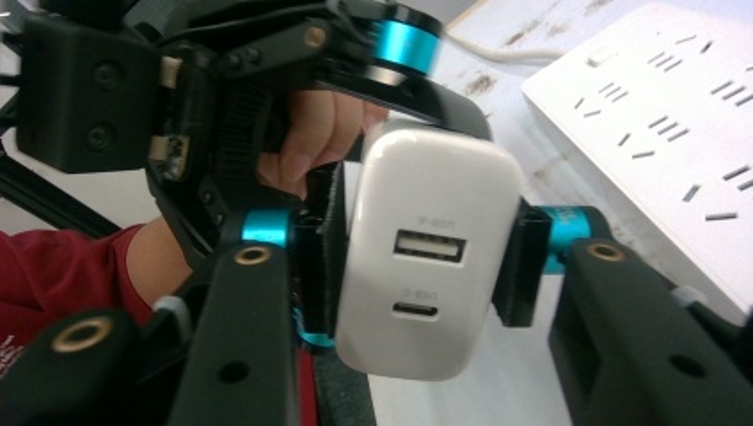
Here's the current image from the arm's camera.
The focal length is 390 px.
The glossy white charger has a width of 3 cm.
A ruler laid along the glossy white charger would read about 6 cm.
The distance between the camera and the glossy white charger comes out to 8 cm.
